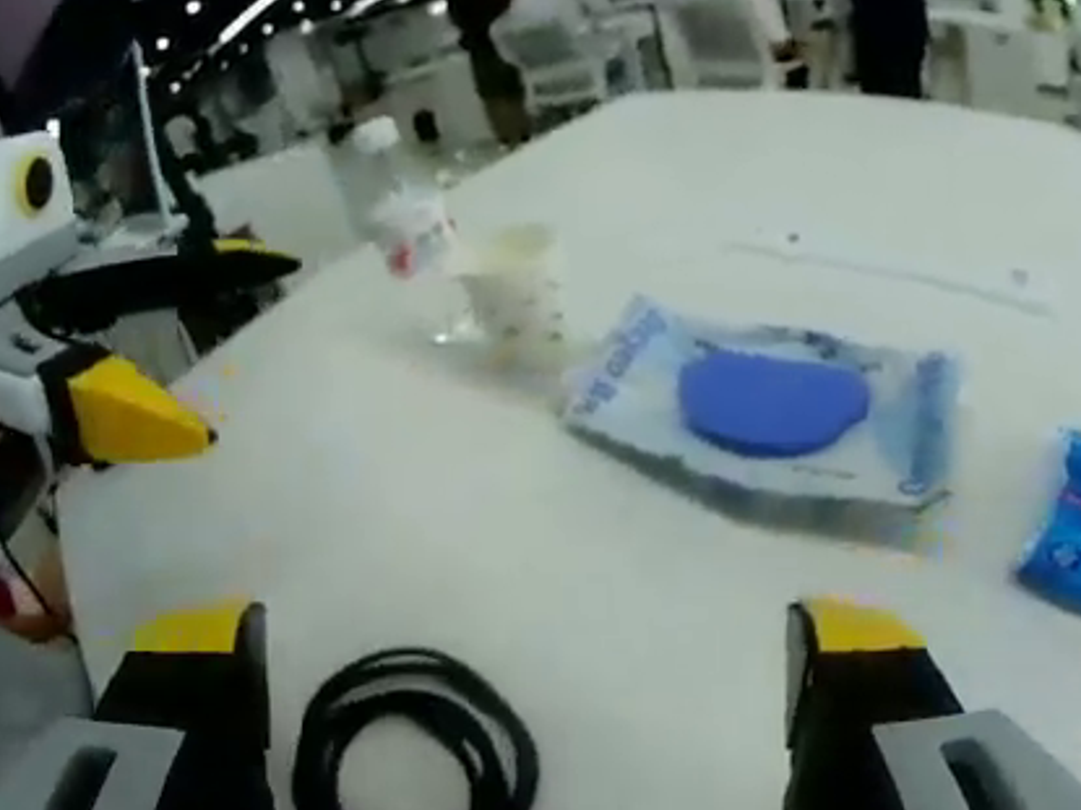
**Question:** Which direction would be a mistaken instruction for sliding from the blue disc at (751, 405) over to the paper cup at (514, 274) in this image, right or left?
(a) left
(b) right
**Answer:** (b)

**Question:** In a horizontally flipped copy of this photo, is the paper cup at (514, 274) to the left or right of the blue disc at (751, 405)?
(a) right
(b) left
**Answer:** (a)

